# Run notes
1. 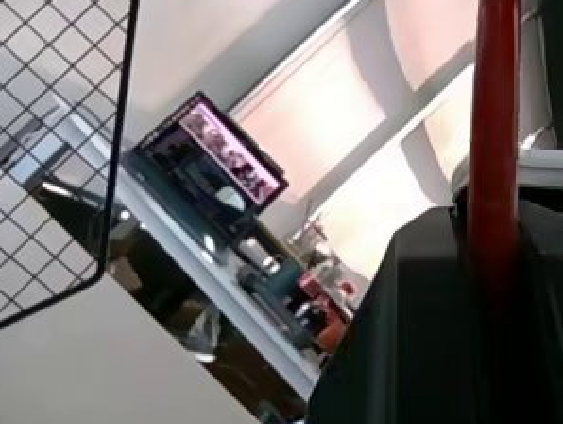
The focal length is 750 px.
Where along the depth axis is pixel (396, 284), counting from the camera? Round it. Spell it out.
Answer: seven centimetres
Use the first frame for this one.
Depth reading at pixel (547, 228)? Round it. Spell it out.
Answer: eight centimetres
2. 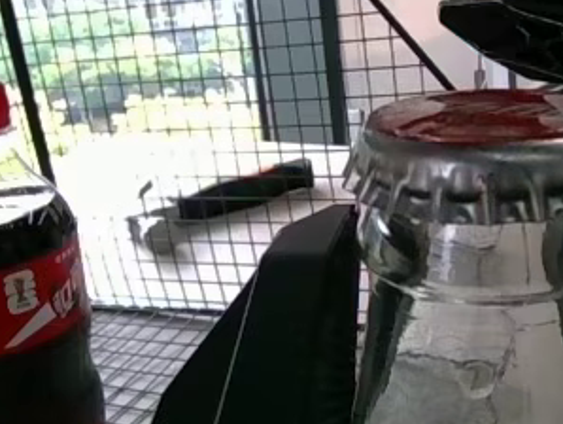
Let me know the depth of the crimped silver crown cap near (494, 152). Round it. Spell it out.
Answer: seven centimetres
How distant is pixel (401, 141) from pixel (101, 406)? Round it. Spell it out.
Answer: twenty-eight centimetres
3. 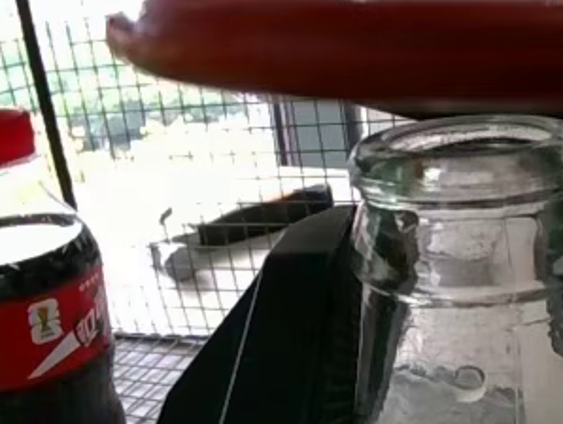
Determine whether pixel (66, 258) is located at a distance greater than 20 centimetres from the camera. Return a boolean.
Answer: true
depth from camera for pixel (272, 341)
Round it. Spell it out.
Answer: seven centimetres
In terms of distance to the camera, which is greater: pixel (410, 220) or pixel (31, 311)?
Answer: pixel (31, 311)
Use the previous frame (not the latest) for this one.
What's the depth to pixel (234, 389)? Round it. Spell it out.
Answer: seven centimetres
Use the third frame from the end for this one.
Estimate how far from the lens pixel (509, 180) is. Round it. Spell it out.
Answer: seven centimetres
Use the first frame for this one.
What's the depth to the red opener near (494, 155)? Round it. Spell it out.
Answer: seven centimetres
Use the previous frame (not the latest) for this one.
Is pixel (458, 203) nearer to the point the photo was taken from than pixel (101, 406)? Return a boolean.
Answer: true
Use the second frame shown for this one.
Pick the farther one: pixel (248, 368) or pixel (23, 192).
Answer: pixel (23, 192)
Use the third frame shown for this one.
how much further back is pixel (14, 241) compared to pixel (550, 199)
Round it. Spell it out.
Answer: twenty centimetres
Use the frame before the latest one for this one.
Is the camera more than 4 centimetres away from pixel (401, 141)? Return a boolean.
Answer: true
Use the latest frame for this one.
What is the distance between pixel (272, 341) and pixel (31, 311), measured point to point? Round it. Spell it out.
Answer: twenty-two centimetres
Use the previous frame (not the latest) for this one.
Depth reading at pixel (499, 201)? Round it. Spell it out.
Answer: seven centimetres
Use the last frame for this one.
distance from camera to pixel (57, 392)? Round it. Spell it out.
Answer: twenty-eight centimetres
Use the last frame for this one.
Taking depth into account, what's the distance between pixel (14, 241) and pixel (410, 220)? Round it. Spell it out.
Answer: twenty-three centimetres
